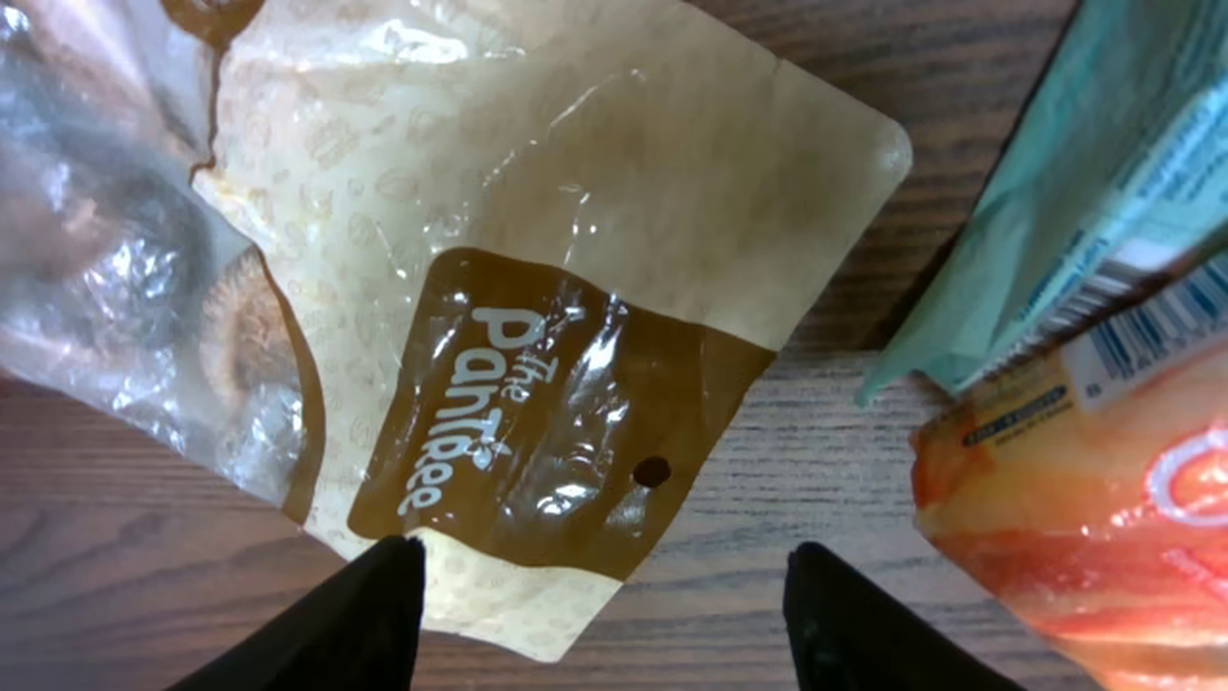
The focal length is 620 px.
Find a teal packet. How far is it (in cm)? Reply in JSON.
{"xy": [1102, 210], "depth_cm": 7.7}
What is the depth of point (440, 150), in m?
0.099
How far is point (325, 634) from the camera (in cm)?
6.5
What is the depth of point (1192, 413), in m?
0.065
